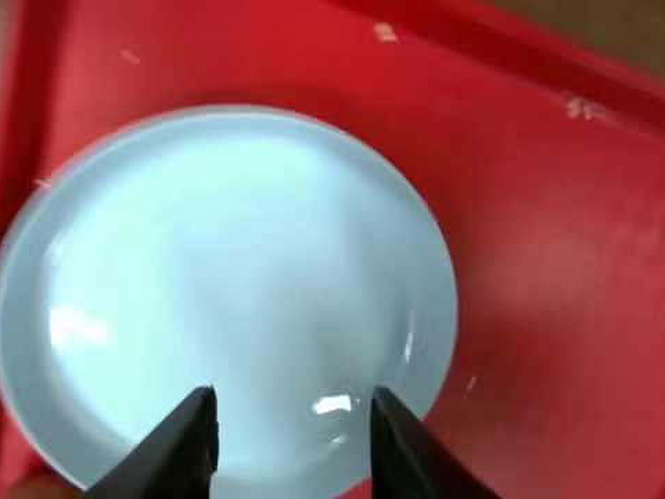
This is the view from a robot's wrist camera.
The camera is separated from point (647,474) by 30 centimetres.
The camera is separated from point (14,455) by 19 centimetres.
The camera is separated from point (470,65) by 19 centimetres.
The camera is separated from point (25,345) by 17 centimetres.
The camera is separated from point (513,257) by 22 centimetres.
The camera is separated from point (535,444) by 27 centimetres.
